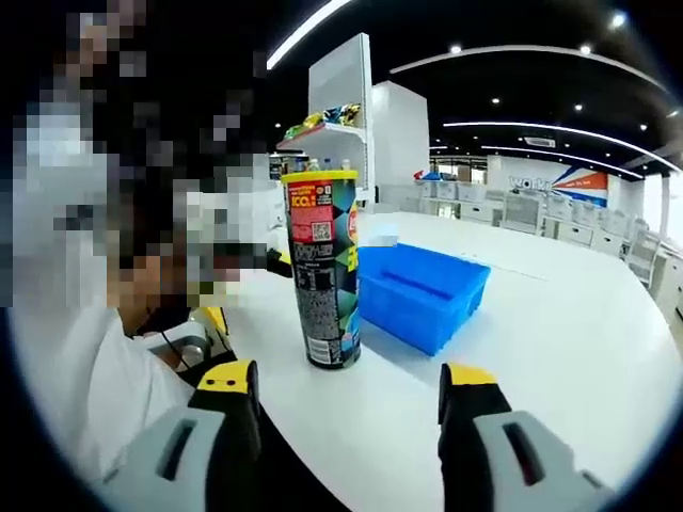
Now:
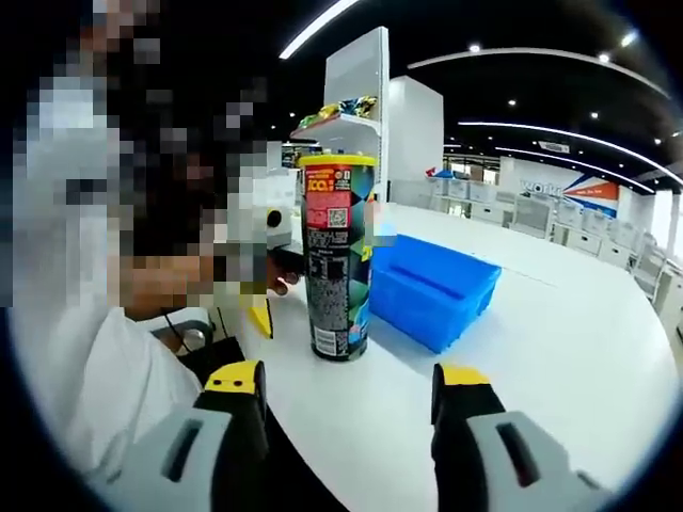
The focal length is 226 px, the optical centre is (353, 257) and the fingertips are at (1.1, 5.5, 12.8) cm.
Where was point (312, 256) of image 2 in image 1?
[299, 269]
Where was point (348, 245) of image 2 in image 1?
[333, 257]
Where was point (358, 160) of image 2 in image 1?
[339, 174]
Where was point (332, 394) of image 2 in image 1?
[328, 400]
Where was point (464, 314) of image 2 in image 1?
[455, 315]
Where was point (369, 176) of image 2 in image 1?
[350, 189]
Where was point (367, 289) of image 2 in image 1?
[356, 298]
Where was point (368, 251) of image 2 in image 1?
[354, 260]
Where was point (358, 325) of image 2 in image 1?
[349, 333]
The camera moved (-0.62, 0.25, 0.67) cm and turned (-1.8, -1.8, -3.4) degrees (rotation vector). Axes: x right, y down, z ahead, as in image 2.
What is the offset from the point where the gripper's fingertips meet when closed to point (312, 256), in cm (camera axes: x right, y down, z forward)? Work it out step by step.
In image 1: (299, 269)
Lens distortion: small
Corrected for the turn = (299, 269) rotated by (1.8, 1.8, 3.4) degrees = (306, 259)
Shift in x = 306 - 312 = -6 px, too small to triangulate
Depth by eye ≈ 18.9 cm
Right of the camera = (x - centre x) × depth / focal length = (312 - 353) × 18.9 / 226 = -3.4 cm
Down from the camera = (y - centre y) × depth / focal length = (256 - 257) × 18.9 / 226 = -0.1 cm
From the fingertips = (right, down, depth) - fingertips = (-3.4, -0.1, 18.9) - (1.1, 5.5, 12.8) = (-4.5, -5.6, 6.1) cm
Between the fingers? no
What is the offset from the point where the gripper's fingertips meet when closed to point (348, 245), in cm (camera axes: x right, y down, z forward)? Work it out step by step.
In image 1: (333, 257)
Lens distortion: small
Corrected for the turn = (333, 257) rotated by (1.8, 1.8, 3.4) degrees = (340, 249)
Shift in x = 340 - 348 = -8 px, too small to triangulate
Depth by eye ≈ 18.3 cm
Right of the camera = (x - centre x) × depth / focal length = (348 - 353) × 18.3 / 226 = -0.4 cm
Down from the camera = (y - centre y) × depth / focal length = (245 - 257) × 18.3 / 226 = -1.0 cm
From the fingertips = (right, down, depth) - fingertips = (-0.4, -1.0, 18.3) - (1.1, 5.5, 12.8) = (-1.5, -6.5, 5.5) cm
Between the fingers? no
